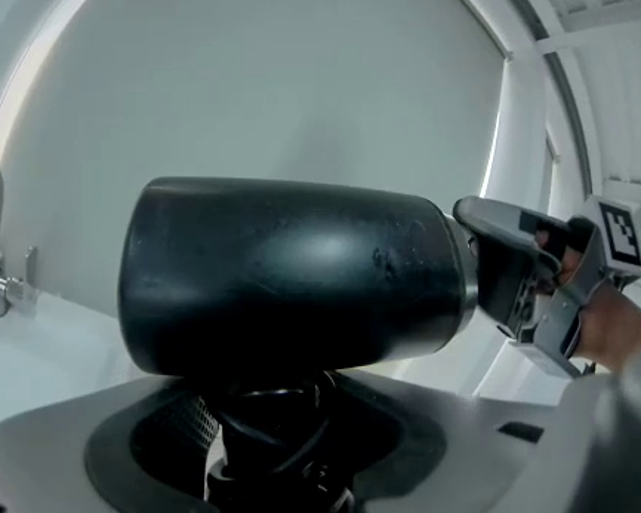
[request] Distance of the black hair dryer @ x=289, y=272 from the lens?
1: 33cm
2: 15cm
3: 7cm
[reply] 3
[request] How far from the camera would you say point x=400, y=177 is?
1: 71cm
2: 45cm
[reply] 1
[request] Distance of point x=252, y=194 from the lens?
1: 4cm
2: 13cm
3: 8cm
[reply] 3
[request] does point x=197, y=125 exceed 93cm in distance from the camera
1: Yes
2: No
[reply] 2
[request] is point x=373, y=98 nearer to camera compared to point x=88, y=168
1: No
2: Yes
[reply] 1
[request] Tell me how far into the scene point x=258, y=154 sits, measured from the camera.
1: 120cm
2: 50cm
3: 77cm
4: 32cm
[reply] 2
